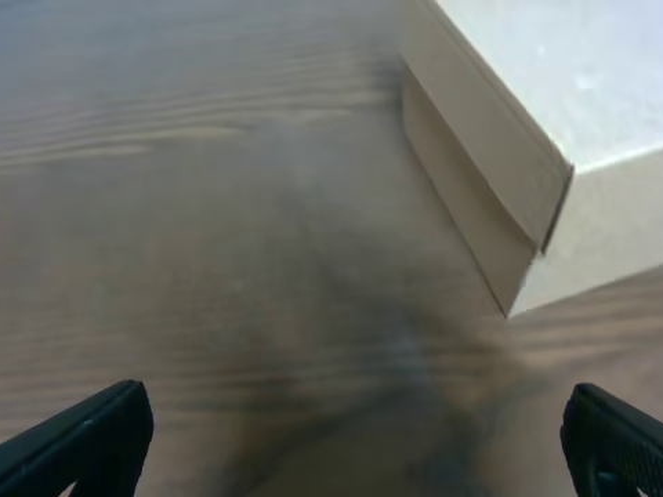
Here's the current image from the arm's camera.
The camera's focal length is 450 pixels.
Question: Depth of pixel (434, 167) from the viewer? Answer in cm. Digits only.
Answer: 23.6

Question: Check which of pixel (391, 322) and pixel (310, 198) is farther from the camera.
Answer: pixel (310, 198)

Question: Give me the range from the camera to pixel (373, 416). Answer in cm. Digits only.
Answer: 18.6

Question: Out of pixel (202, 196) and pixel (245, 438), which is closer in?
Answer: pixel (245, 438)

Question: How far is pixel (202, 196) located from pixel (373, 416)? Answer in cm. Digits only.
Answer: 15.8

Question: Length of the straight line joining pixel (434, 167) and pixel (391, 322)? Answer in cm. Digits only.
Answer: 8.6

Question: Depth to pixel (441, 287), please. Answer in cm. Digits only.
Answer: 21.5

